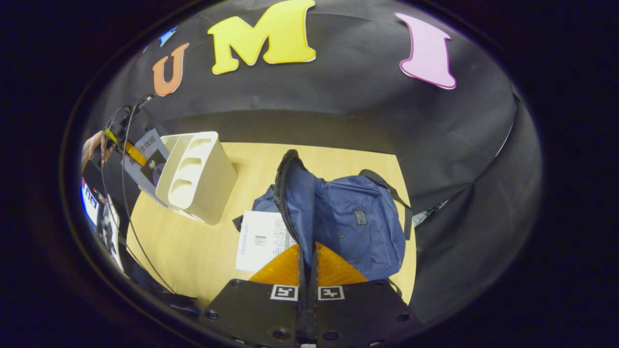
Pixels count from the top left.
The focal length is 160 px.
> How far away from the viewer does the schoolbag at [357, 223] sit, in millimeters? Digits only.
375
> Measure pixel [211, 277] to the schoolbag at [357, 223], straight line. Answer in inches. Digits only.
18.1
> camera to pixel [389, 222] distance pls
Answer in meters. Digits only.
0.357
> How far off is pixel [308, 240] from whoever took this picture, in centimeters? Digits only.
12.7
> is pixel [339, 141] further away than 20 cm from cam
Yep
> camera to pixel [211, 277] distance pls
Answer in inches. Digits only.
13.1
